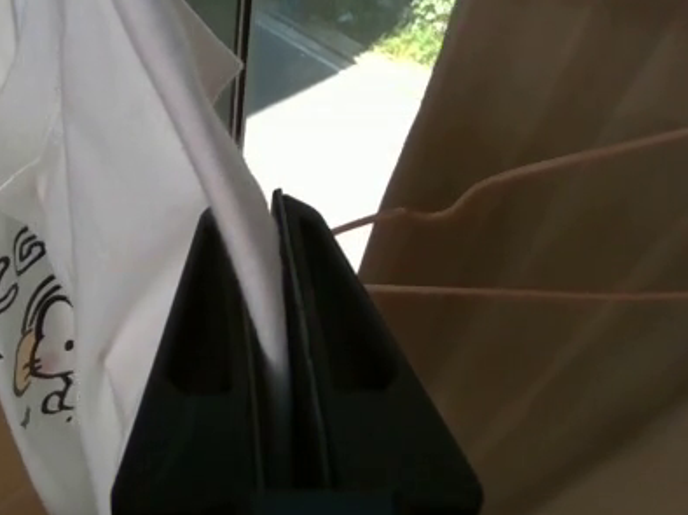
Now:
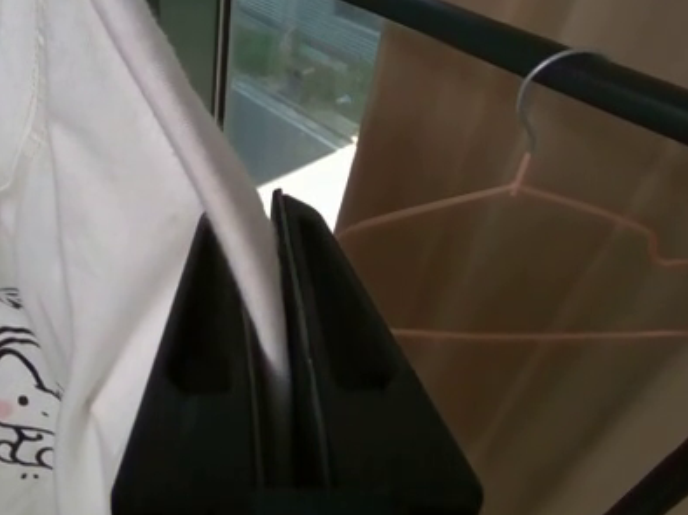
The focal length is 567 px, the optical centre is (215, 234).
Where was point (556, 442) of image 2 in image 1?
[626, 396]
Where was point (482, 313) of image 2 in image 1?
[554, 262]
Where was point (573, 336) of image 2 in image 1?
[666, 290]
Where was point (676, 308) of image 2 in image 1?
out of view
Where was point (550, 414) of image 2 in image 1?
[624, 368]
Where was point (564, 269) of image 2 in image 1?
[665, 219]
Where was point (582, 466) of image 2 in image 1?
[655, 421]
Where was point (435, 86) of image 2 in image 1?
[526, 11]
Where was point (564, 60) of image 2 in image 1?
out of view
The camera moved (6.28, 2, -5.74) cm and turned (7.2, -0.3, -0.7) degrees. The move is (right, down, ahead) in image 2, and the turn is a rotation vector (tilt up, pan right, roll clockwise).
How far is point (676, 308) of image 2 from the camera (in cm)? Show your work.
In image 1: out of view, so can't triangulate
Estimated depth ≈ 47.8 cm
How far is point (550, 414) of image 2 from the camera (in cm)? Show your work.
In image 1: (624, 368)
Lens distortion: small
Corrected for the turn = (624, 368) rotated by (-7.2, 0.3, 0.7) degrees = (643, 452)
Disparity in x = 643 - 550 = 93 px
Pixels from centre = 643 - 215 = 428 px
Depth = (focal length × move right - pixels from centre × move ahead) / disparity = (567 × 6.28 - 428 × (-5.74)) / 93 = (3560.76 - (-2456.72)) / 93 = 6017.48 / 93 = 64.7 cm
